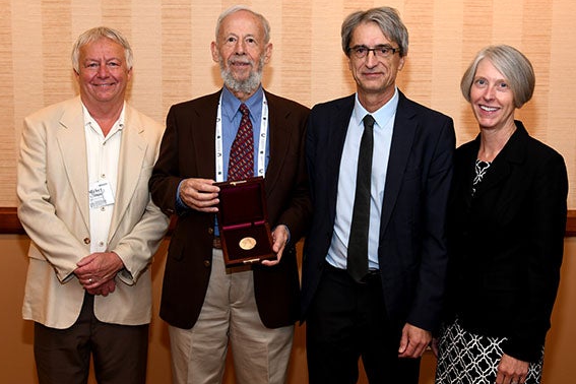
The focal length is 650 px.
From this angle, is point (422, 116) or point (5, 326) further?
point (5, 326)

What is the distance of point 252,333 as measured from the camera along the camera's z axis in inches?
107

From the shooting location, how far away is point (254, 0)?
11.9 feet

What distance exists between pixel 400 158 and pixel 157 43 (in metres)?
1.81

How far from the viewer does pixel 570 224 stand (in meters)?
3.66

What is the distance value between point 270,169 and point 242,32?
573 millimetres

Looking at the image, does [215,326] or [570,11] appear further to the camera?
[570,11]

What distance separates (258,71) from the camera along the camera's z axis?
271 cm

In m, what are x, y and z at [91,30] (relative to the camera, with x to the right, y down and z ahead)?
(-0.84, -0.69, 2.81)

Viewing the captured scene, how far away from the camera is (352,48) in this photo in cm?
255

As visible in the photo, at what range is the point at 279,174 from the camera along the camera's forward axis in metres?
2.66

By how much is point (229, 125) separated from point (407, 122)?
743 mm

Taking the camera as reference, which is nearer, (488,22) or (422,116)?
(422,116)

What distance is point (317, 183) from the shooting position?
2.64 m

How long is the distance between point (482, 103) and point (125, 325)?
5.72ft

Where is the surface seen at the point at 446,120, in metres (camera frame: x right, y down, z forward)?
(0.62, -0.28, 2.52)

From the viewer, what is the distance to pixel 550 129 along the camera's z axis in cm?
371

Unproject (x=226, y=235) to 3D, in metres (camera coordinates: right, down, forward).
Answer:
(-0.24, 0.16, 2.49)

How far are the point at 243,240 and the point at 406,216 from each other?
63 centimetres

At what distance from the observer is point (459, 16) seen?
363 cm

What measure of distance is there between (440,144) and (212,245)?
0.99m
